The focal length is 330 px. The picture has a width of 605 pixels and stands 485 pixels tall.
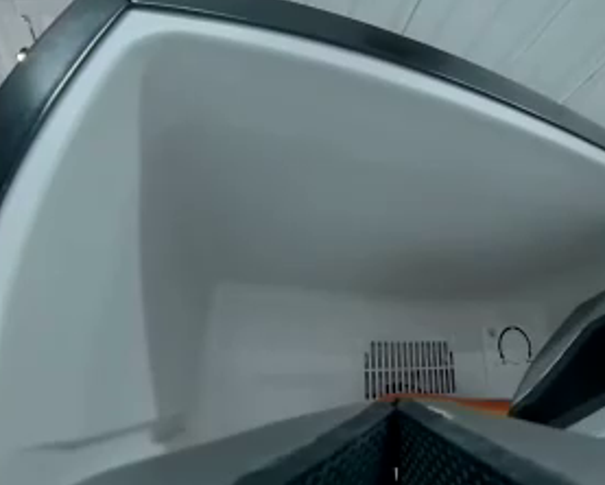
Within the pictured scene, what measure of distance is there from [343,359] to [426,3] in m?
1.85

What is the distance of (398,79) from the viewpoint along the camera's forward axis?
0.10 m

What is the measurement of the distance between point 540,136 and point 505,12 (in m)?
1.96

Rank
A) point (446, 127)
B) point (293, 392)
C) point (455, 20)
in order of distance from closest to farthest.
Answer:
point (446, 127) < point (293, 392) < point (455, 20)

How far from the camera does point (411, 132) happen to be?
113 millimetres

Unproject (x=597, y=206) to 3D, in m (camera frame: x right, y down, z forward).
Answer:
(0.159, -0.021, 0.134)

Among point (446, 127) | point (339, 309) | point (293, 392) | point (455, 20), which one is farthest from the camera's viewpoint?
point (455, 20)

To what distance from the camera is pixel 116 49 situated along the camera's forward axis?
80mm

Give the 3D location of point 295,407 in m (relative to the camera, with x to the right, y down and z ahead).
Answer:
(-0.009, 0.123, 0.236)

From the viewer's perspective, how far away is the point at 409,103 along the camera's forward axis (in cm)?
10.3

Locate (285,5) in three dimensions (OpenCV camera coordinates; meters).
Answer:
(-0.009, -0.079, 0.099)

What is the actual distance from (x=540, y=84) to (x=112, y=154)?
245.3 centimetres

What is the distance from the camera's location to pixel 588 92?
5.264 feet

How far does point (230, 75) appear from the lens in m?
0.10

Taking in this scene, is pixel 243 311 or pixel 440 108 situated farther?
pixel 243 311

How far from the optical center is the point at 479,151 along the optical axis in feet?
0.38

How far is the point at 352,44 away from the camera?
0.10 m

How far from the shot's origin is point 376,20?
154.8cm

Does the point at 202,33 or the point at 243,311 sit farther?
the point at 243,311

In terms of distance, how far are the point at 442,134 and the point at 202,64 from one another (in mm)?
85

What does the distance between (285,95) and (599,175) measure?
0.485ft

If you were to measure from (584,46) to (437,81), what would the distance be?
2323 millimetres

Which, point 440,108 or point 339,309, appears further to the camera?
point 339,309
